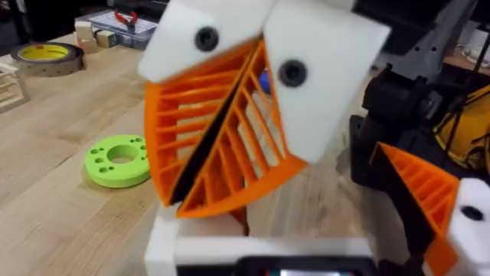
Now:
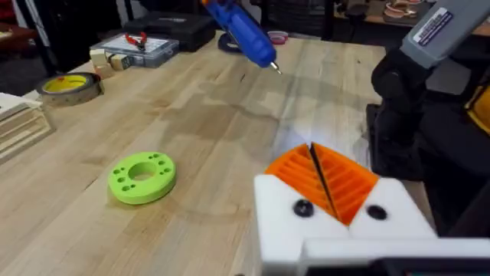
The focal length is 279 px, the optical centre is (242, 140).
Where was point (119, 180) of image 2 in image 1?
[96, 160]
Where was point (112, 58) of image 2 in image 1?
[99, 34]
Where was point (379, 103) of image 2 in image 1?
[364, 115]
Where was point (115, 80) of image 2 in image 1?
[98, 57]
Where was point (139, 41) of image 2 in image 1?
[129, 20]
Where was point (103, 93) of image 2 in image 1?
[85, 68]
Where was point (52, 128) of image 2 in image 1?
[25, 97]
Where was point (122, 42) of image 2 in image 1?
[110, 19]
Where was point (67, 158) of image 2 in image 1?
[40, 131]
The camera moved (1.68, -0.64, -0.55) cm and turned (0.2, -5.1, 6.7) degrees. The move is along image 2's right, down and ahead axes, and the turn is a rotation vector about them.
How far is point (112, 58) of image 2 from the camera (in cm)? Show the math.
In image 1: (99, 34)
Lens distortion: small
Corrected for the turn = (99, 34) rotated by (-0.2, 5.1, -6.7) degrees = (119, 55)
Disparity in x = 119 − 112 = 7 px, too small to triangulate
Depth ≈ 68.2 cm
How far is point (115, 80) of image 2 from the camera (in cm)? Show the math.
In image 1: (98, 57)
Lens distortion: small
Corrected for the turn = (98, 57) rotated by (-0.2, 5.1, -6.7) degrees = (120, 77)
Disparity in x = 120 − 115 = 5 px, too small to triangulate
Depth ≈ 64.7 cm
